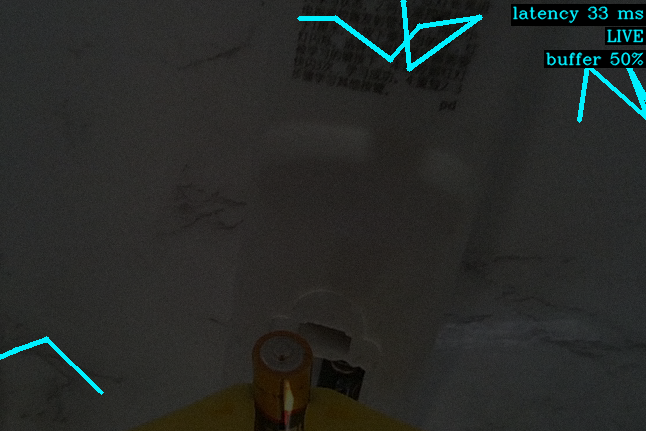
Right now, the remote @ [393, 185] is 0.05 m from the gripper tips.
